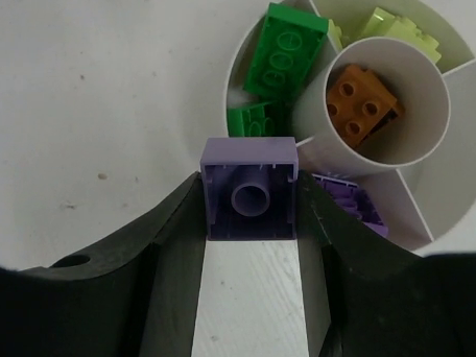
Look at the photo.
Input: Which side of the orange-brown lego at (359, 101) would you tap to send it away from the middle of the picture, left or right?
Options: left | right
Output: left
Input: Someone behind the camera has a finger on the purple lego at (250, 172). Should I tell them to slide it left or right to reach the orange-brown lego at (359, 101)?
Options: left | right
Output: right
